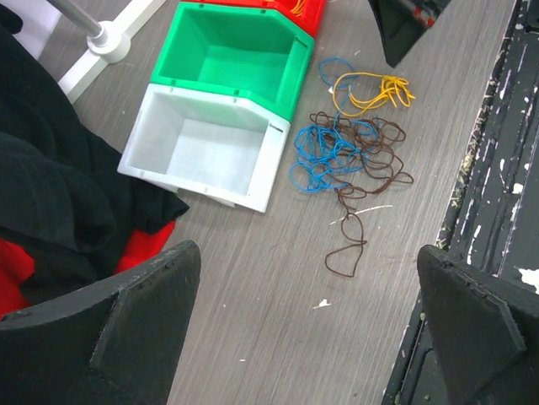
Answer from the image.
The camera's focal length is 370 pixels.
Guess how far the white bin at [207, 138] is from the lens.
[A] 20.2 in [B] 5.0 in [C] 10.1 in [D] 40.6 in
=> [A] 20.2 in
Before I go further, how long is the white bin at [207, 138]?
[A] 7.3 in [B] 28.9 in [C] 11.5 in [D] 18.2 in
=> [A] 7.3 in
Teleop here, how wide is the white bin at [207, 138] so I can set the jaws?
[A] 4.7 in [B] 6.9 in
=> [A] 4.7 in
